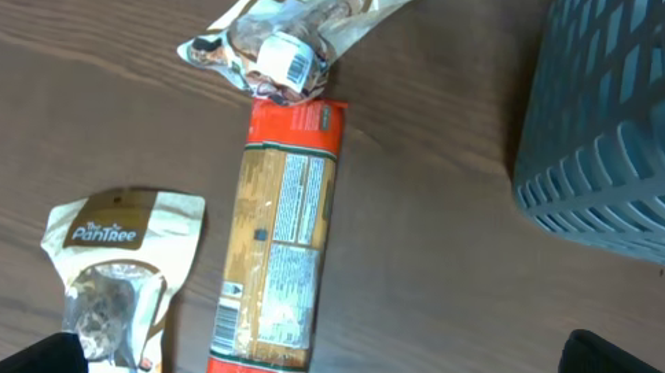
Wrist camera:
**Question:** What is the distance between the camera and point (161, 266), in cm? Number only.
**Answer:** 37.1

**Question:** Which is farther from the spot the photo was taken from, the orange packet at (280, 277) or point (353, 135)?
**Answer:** point (353, 135)

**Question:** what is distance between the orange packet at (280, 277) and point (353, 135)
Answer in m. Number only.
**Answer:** 0.150

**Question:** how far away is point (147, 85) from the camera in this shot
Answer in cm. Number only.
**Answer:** 43.3

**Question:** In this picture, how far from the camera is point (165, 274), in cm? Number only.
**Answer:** 37.2

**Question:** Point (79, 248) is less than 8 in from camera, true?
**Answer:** No

